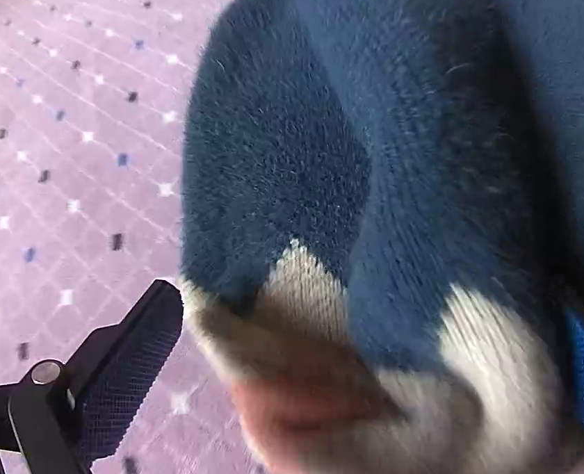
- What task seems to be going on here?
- It looks like a piece of knitted fabric is being handled, perhaps to fold or straighten it.
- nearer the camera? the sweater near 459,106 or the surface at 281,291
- The sweater near 459,106.
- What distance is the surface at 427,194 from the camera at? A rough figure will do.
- Roughly 9 centimeters.
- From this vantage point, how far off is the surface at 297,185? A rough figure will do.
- Roughly 12 centimeters.
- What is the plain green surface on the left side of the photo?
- The surface on the left isn't plain green; it's pinkish-purple with a pattern of lines and small squares.
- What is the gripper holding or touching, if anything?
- Possibly the edge of the knitted fabric
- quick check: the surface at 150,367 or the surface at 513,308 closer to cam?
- The surface at 513,308.
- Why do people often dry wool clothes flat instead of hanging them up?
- Wet wool is heavy and can stretch out of shape when it hangs.
